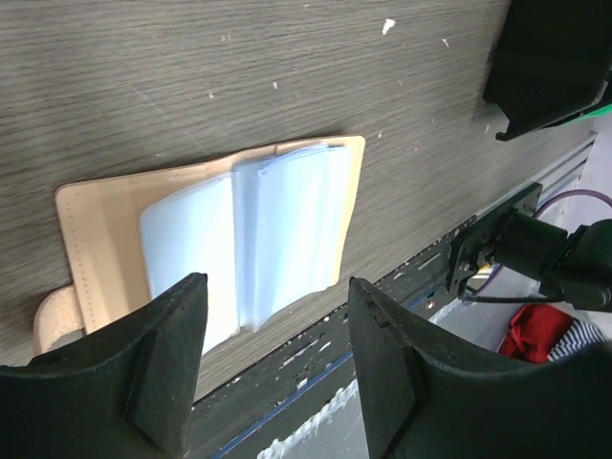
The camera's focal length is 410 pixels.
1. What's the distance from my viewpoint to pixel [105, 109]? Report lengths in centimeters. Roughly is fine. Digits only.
14
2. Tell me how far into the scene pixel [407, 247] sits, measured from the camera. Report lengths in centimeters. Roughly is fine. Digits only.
36
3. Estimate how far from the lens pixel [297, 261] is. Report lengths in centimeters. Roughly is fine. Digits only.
23
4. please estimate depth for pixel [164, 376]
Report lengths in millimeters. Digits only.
91
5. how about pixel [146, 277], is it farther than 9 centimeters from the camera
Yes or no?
yes
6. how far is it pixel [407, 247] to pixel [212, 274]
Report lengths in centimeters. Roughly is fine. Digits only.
21
